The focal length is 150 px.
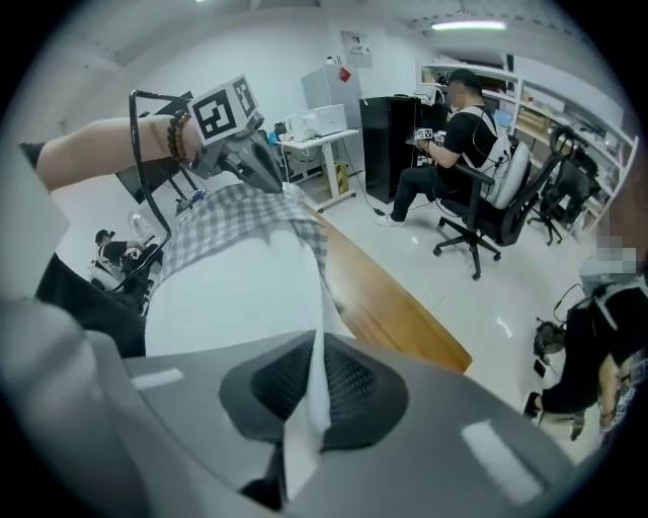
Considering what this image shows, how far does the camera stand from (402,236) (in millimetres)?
1227

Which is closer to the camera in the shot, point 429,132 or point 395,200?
point 429,132

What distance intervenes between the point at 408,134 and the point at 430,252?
104.9 centimetres

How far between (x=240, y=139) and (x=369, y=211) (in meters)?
1.476

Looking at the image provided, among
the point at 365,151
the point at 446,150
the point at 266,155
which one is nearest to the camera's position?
the point at 266,155

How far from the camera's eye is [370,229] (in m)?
1.361

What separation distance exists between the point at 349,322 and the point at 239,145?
357 millimetres

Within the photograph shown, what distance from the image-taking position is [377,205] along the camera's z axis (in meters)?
1.546

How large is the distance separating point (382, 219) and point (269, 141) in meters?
1.595

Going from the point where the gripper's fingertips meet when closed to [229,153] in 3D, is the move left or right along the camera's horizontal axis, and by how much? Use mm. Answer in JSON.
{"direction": "left", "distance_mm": 130}

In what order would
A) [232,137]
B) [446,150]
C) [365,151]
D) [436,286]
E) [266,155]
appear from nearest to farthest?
[232,137] < [266,155] < [446,150] < [436,286] < [365,151]

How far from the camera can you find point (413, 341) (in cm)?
22.9

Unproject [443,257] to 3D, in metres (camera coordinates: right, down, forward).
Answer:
(0.943, 0.022, 1.011)

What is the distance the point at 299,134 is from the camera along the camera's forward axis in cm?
115.9

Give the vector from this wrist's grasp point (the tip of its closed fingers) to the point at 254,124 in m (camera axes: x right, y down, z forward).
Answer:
(-0.102, -0.266, 0.093)

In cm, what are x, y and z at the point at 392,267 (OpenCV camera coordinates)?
(52.4, 9.6, 108.2)

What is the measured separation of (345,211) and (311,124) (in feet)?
2.927

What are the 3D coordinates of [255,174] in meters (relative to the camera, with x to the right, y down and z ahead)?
(-0.103, -0.126, 0.218)

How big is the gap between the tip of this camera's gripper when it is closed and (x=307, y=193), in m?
2.083

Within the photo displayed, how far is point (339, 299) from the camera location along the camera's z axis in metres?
0.314

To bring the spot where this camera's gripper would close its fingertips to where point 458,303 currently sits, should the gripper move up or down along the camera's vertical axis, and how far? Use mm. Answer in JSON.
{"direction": "down", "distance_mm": 264}

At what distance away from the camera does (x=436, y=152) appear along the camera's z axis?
0.676m

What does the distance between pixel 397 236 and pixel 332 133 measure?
1.077m

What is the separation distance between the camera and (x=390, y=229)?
1.307 meters

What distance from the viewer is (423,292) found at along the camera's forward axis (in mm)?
907

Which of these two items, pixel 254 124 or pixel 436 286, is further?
pixel 436 286

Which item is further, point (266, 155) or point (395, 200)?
point (395, 200)
